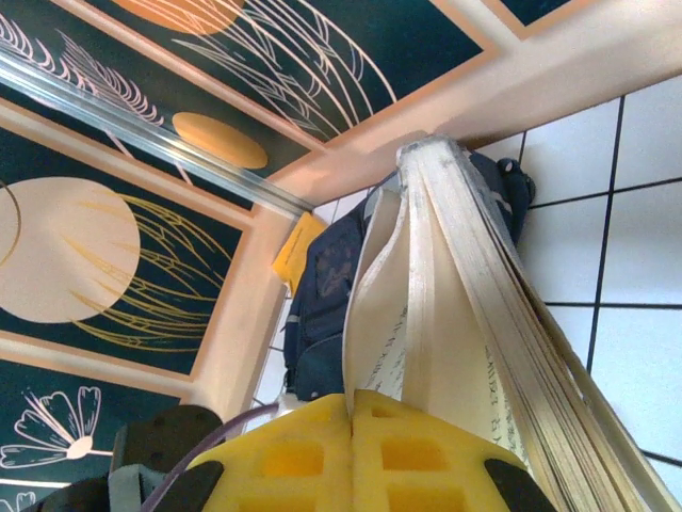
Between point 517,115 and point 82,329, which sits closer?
point 517,115

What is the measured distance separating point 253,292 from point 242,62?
486mm

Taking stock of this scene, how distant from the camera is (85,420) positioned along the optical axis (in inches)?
28.50

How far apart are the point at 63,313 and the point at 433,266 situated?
31.51 inches

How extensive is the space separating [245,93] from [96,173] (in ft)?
1.178

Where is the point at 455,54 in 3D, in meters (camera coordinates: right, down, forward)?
(0.110, -0.197, 0.402)

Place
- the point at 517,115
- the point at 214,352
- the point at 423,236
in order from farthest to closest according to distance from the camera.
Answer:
1. the point at 214,352
2. the point at 517,115
3. the point at 423,236

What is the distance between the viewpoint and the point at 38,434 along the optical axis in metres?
0.690

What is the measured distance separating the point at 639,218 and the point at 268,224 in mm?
704

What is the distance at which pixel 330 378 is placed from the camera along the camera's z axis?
0.510m

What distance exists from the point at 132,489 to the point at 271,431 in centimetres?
24.2

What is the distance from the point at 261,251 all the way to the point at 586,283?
668mm

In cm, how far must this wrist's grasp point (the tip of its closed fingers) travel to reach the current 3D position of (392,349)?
2.2

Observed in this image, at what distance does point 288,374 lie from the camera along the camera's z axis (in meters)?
0.634

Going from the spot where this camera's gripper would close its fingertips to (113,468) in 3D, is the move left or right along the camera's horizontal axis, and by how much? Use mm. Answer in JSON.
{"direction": "left", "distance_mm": 141}

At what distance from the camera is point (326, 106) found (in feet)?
1.808

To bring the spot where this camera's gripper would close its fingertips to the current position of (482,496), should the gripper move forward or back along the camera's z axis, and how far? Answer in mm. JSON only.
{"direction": "back", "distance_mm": 39}

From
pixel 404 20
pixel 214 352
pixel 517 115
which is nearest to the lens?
pixel 404 20

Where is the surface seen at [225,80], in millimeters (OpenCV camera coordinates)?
(-156, -243, 566)

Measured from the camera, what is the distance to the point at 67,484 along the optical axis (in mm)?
707

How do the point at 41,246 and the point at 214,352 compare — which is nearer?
the point at 41,246

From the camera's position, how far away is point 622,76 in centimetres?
36.5

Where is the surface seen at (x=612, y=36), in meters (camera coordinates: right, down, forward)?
(0.218, -0.179, 0.335)

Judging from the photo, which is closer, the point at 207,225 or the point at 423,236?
the point at 423,236

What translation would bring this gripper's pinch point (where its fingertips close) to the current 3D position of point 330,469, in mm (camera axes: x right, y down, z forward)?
(-3, -4, -32)

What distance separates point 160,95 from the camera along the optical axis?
0.654 metres

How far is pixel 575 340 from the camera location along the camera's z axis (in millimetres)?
335
